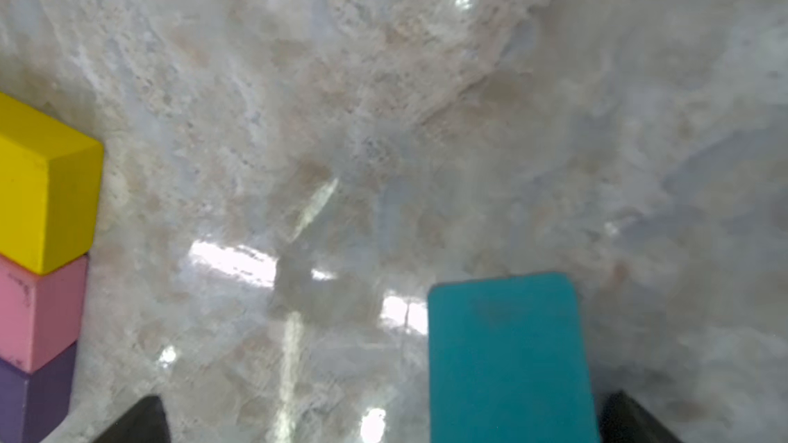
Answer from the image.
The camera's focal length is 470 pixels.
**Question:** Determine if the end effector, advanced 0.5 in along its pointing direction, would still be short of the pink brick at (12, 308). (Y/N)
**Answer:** Y

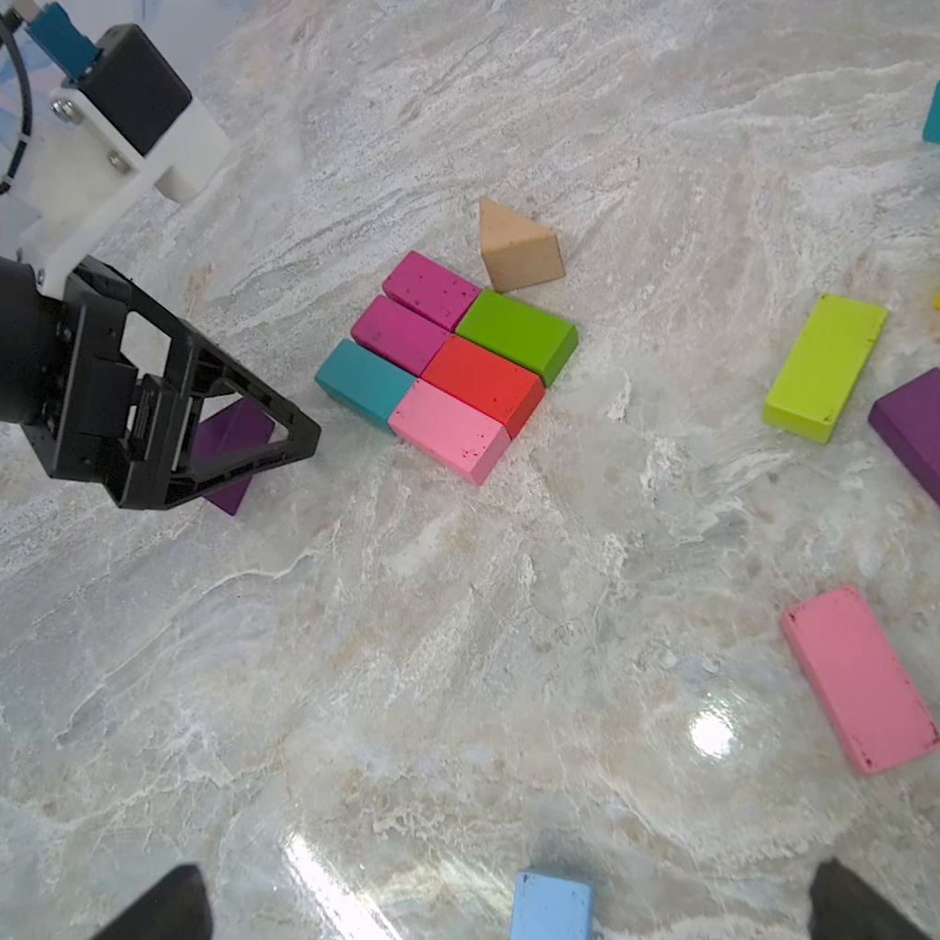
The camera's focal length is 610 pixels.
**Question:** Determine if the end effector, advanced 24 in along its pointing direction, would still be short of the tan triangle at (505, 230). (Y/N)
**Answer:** N

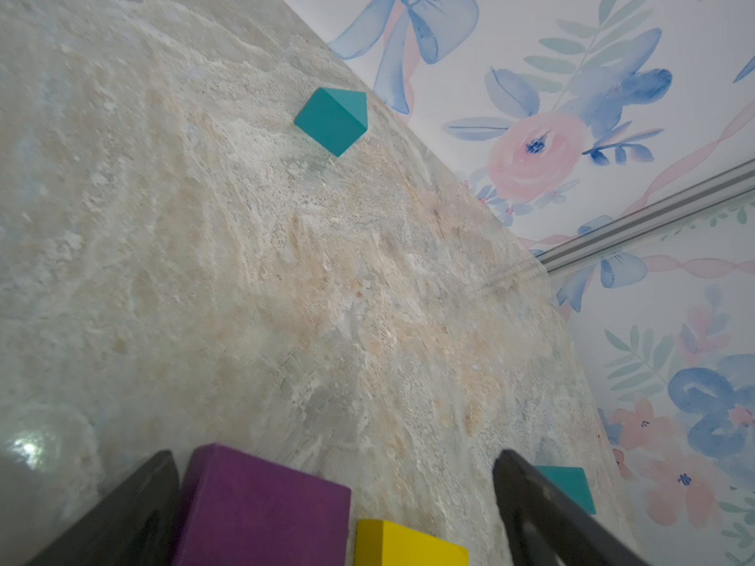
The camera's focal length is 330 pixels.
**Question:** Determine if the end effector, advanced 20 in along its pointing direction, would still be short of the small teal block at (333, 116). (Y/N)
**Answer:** N

